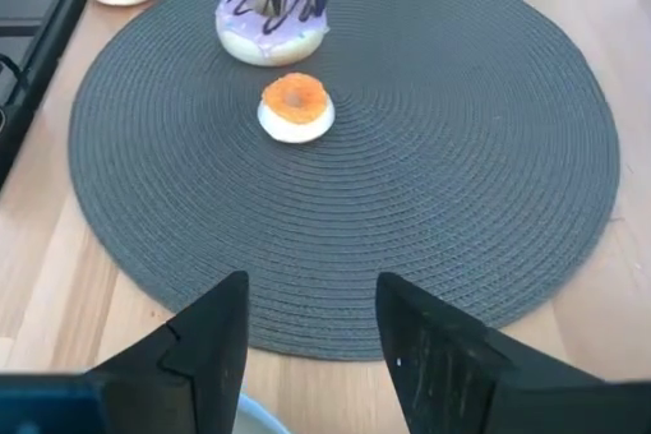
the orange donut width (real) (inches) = 1.4
